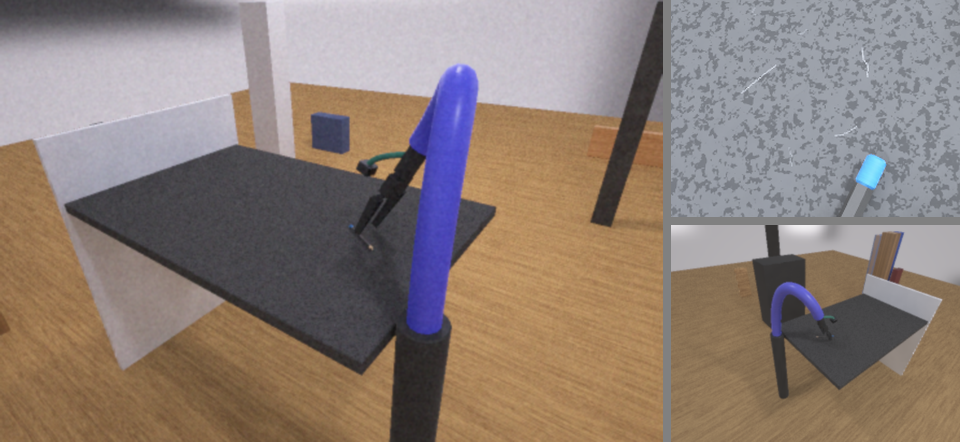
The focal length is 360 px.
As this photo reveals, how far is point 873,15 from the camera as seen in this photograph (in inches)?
6.71

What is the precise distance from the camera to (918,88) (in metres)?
0.152

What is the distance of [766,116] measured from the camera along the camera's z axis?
0.167m

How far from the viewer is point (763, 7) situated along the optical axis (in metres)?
0.189

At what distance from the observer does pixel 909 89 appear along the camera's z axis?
153 mm

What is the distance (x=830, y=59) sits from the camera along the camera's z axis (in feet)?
0.552
